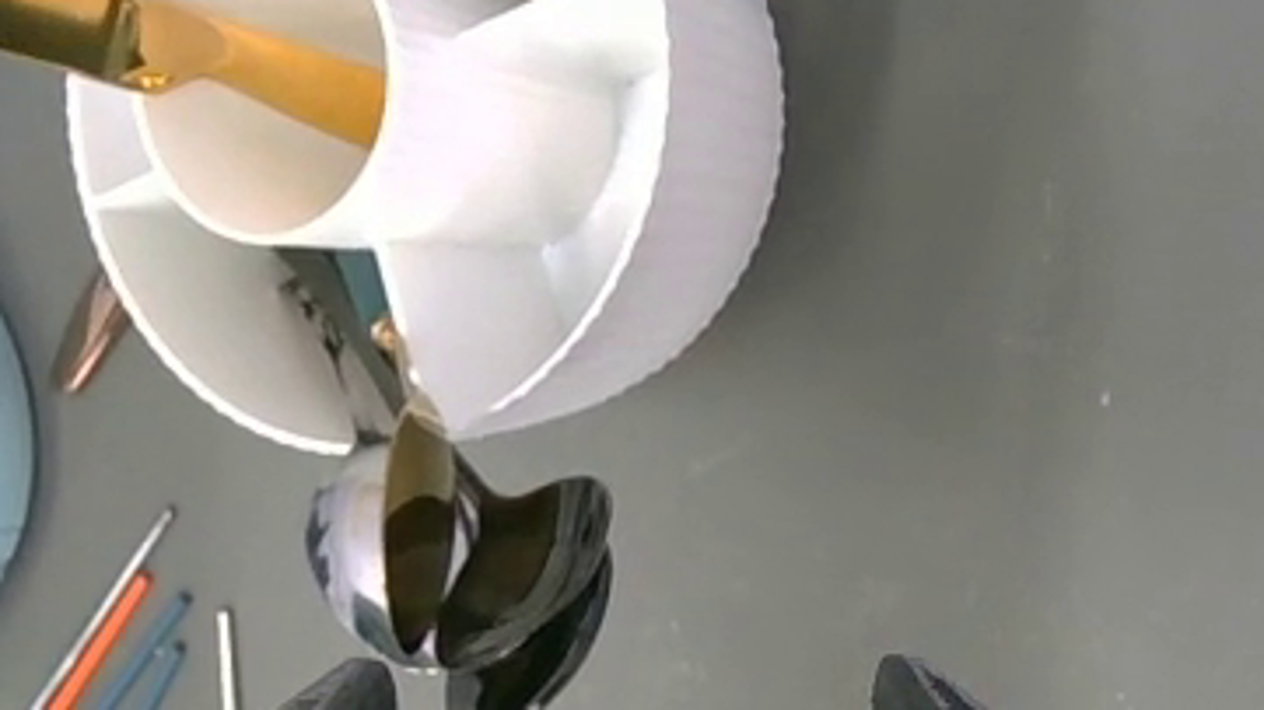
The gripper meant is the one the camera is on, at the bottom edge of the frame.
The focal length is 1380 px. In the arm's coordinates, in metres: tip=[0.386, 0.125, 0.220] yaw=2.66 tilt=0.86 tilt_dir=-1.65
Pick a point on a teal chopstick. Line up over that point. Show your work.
Teal chopstick: at (148, 645)
Going straight down, the gripper lands at: (983, 511)
Offset right in the picture ≈ -0.271 m
Offset up in the picture ≈ -0.059 m
Picture right, in the arm's axes = (cos(yaw), sin(yaw)) = (cos(2.66), sin(2.66)) = (-0.886, 0.463)
Picture up, in the arm's axes = (-sin(yaw), cos(yaw)) = (-0.463, -0.886)
Move = offset right × picture right + offset up × picture up = -0.271 × (-0.886, 0.463) + (-0.059) × (-0.463, -0.886) = (0.267, -0.073) m
Goal = tip + move = (0.386, 0.125) + (0.267, -0.073) = (0.653, 0.052) m
Distance to move = √(0.267² + (-0.073)²) = 0.277 m
Lined up already (within 0.02 m)? 0.277 ≥ 0.02, so no
